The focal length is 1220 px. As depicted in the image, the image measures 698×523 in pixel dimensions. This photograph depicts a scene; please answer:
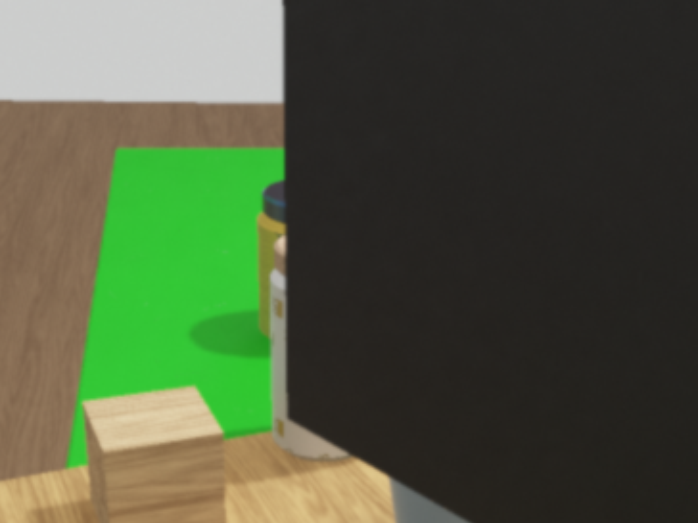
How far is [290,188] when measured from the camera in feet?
1.55

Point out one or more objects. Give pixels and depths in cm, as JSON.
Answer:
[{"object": "block", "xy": [156, 468], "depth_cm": 60.5}]

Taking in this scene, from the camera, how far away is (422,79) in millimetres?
405

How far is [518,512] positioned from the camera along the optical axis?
16.14 inches

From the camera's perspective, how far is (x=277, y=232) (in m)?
0.83

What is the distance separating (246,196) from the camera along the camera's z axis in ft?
3.94

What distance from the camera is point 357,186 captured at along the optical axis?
1.451 feet

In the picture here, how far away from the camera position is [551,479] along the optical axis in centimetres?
39.4
